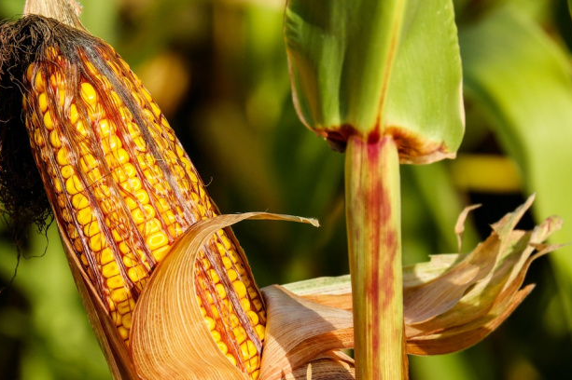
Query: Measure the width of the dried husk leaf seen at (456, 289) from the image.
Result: Around 40 mm.
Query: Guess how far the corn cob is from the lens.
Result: Around 455 mm.
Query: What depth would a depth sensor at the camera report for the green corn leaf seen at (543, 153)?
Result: Around 680 mm.
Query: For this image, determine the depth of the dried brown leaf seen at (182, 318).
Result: Around 439 mm.
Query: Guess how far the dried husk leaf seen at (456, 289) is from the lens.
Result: Around 484 mm.
